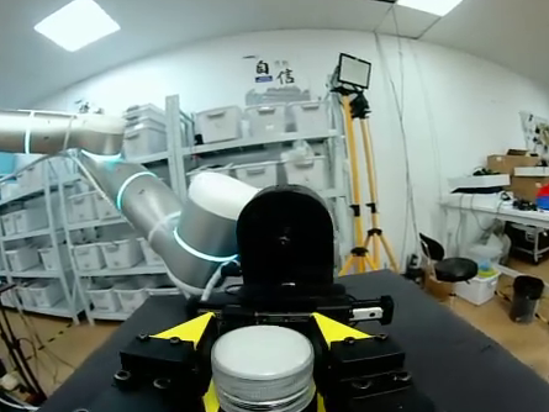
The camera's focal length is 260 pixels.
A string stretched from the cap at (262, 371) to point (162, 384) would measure 3 centimetres.
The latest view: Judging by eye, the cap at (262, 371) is 7 centimetres from the camera.
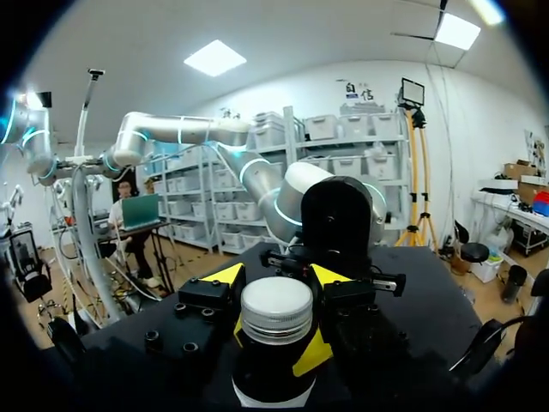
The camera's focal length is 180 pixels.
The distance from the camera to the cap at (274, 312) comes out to 7 centimetres.
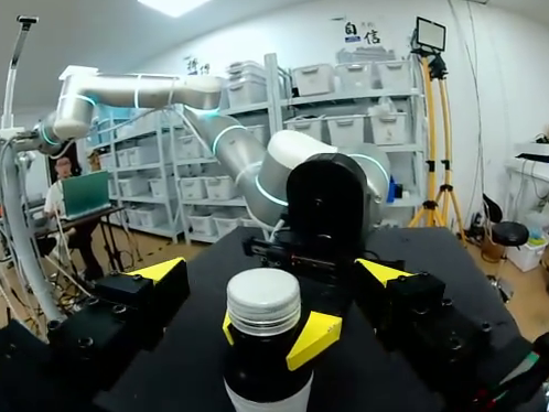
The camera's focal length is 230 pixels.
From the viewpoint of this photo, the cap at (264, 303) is 11 centimetres away.
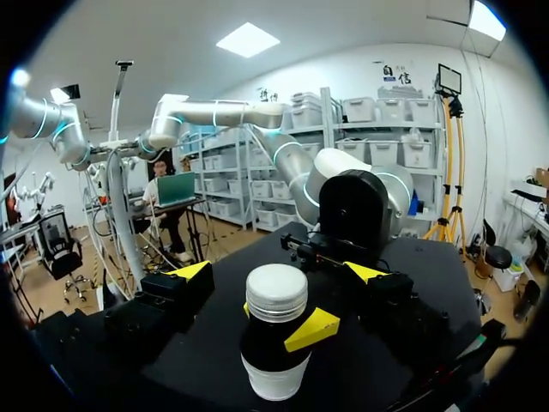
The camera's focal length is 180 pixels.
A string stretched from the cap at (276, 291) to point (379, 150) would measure 163 centimetres.
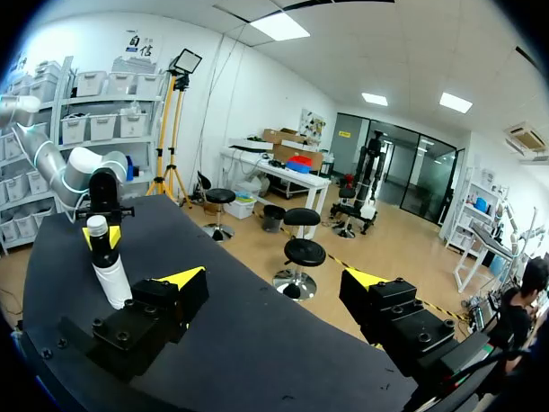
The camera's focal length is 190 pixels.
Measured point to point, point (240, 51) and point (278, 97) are 122 centimetres apart.
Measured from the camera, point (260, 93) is 287 centimetres away.
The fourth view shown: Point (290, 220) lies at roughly 208 centimetres from the camera.
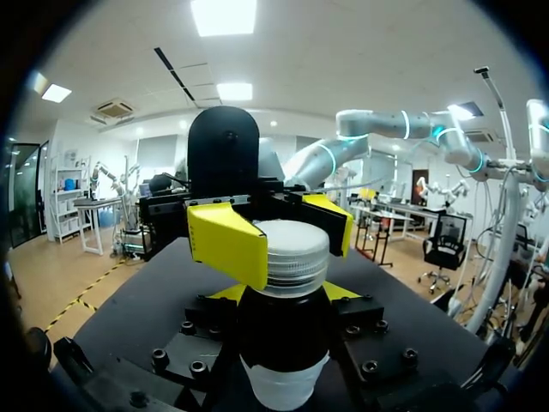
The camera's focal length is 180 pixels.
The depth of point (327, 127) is 367 centimetres.
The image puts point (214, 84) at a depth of 201 centimetres.
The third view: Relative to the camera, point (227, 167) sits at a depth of 48 centimetres.
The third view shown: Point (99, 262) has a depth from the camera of 186 centimetres.
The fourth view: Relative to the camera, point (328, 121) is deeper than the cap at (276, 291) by 153 centimetres.
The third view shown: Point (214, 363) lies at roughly 26 centimetres from the camera.
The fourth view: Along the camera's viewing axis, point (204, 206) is 298 centimetres out.
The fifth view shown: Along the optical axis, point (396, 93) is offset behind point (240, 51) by 49 centimetres.
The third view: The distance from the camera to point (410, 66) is 128 centimetres.
